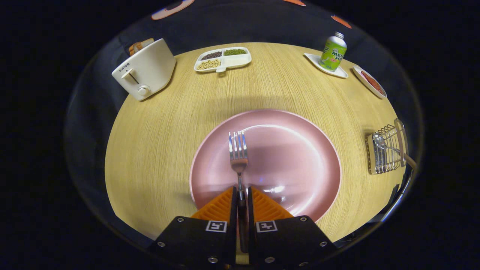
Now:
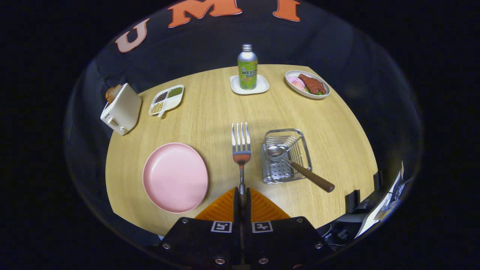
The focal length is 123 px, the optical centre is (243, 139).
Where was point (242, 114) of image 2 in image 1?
[337, 92]
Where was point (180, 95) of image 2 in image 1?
[245, 55]
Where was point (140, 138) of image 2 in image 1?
[176, 102]
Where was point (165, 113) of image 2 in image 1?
[227, 70]
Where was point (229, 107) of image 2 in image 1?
[321, 82]
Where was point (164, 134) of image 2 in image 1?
[230, 97]
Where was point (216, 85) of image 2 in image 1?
[290, 57]
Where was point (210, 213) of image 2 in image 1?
on the gripper
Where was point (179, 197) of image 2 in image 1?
hidden
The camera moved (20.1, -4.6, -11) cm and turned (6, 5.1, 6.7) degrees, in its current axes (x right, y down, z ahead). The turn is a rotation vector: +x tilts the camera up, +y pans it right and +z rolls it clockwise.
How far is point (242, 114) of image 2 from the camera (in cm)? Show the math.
Match in image 1: (337, 92)
Lens distortion: too large to triangulate
Estimated depth: about 35.8 cm
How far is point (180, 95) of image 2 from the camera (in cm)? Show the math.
Match in image 1: (245, 55)
Lens distortion: too large to triangulate
Estimated depth: about 40.6 cm
